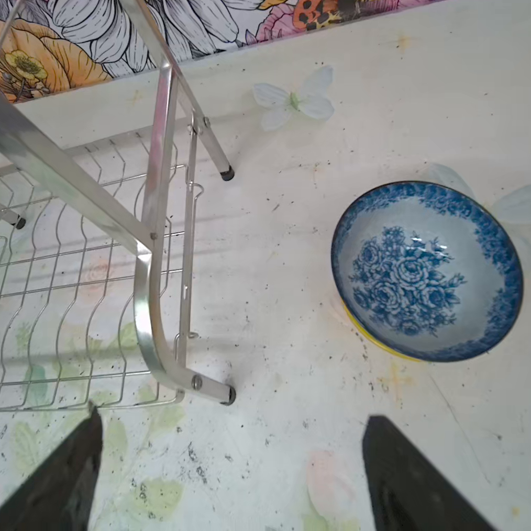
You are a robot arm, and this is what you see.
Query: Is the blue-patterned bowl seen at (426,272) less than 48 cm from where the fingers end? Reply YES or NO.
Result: YES.
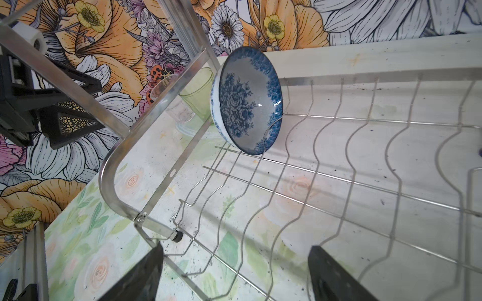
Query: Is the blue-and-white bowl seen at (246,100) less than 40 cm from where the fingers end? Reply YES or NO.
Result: YES.
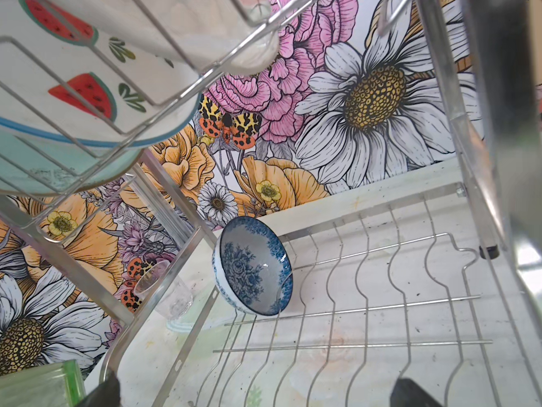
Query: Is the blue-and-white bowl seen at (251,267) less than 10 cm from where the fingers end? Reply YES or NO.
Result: NO.
